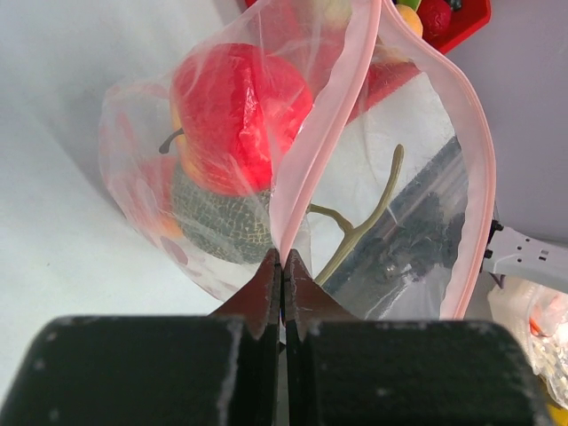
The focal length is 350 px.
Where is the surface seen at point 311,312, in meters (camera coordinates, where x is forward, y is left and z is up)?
(0.081, -0.006, -0.024)

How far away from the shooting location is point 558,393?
0.982 meters

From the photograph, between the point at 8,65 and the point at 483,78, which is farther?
the point at 483,78

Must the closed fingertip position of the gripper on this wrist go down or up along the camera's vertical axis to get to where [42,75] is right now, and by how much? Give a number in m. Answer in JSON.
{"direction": "up", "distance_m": 0.133}

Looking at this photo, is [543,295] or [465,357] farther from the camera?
[543,295]

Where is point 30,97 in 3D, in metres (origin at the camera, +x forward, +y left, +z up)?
(0.285, 0.219, 0.097)

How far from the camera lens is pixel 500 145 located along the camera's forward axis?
0.770 m

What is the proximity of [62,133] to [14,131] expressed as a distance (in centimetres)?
3.4

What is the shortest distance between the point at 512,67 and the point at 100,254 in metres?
0.774

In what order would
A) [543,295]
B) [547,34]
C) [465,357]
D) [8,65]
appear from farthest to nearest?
[543,295]
[547,34]
[8,65]
[465,357]

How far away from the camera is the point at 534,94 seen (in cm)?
66.1

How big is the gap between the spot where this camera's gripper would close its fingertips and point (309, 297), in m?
0.059

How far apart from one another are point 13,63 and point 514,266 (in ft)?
2.040

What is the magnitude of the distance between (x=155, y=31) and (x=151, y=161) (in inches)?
6.00

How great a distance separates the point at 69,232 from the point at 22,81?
134mm

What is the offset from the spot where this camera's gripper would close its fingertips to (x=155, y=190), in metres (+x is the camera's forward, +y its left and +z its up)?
(0.124, 0.104, 0.035)

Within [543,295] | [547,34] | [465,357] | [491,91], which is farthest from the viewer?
[543,295]

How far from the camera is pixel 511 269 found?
19.26 inches

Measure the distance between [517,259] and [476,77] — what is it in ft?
1.402

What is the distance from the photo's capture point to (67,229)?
31.0cm

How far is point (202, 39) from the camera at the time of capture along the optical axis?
36.4cm

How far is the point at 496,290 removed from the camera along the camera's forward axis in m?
0.938

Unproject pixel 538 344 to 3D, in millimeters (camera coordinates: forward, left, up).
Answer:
(943, -706, -378)

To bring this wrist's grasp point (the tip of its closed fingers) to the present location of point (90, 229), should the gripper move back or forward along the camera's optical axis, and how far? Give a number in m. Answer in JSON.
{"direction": "forward", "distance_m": 0.172}

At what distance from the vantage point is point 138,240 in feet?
1.138

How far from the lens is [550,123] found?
26.51 inches
